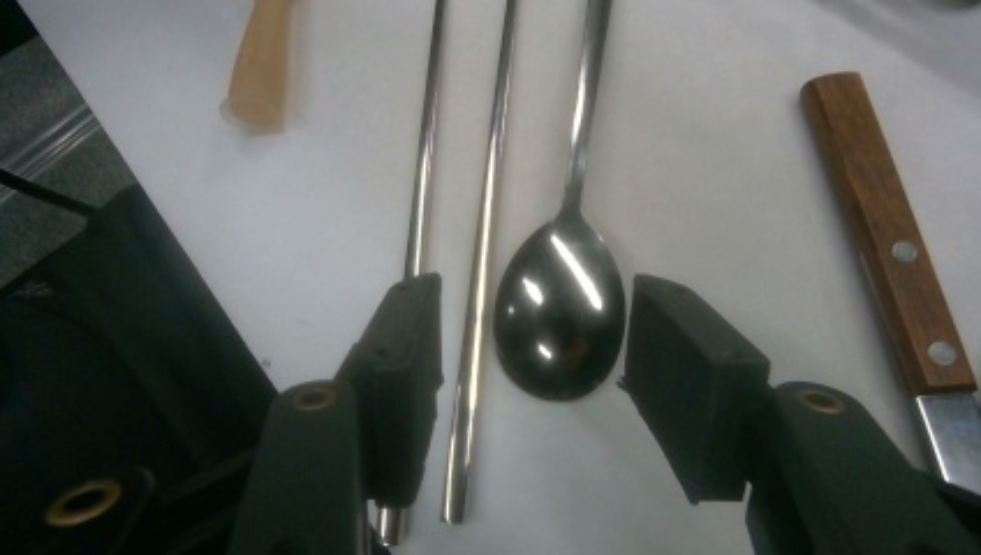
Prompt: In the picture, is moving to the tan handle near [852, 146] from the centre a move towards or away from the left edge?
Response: Away from.

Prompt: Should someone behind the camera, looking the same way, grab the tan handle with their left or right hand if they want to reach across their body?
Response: Left.

